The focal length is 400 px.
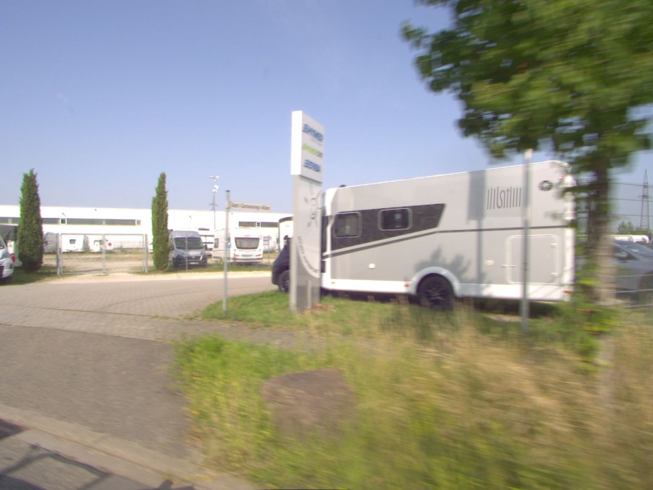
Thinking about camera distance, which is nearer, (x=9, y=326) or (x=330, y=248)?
(x=9, y=326)

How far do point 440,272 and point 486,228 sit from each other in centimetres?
121

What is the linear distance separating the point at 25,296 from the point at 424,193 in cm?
1118

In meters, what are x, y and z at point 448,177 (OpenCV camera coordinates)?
(2.48, -1.33, 8.37)

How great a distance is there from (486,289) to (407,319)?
190 cm

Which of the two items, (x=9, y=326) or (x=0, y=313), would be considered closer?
(x=9, y=326)

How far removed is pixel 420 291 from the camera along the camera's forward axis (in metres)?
9.29

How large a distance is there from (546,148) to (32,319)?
9.11 meters

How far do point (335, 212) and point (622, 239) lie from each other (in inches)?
290

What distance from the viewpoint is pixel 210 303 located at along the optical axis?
30.7 feet

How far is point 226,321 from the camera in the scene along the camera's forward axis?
7.24m

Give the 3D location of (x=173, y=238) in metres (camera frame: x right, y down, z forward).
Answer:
(-8.81, -0.34, 22.53)

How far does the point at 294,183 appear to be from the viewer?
8017mm

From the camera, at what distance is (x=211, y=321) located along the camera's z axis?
7.27 m

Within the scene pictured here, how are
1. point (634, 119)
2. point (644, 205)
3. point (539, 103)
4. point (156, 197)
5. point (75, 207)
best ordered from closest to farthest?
point (539, 103), point (634, 119), point (644, 205), point (156, 197), point (75, 207)

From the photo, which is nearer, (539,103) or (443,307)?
(539,103)

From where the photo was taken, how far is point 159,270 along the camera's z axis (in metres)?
23.1

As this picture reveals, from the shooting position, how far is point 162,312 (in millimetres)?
8287

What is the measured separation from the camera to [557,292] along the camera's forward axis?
7312 millimetres

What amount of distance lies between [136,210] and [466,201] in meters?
80.4

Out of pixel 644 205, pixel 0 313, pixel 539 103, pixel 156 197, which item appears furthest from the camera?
pixel 156 197

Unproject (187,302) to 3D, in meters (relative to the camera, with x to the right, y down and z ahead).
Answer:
(-3.43, 1.36, 9.68)

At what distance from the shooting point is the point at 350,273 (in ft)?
31.6
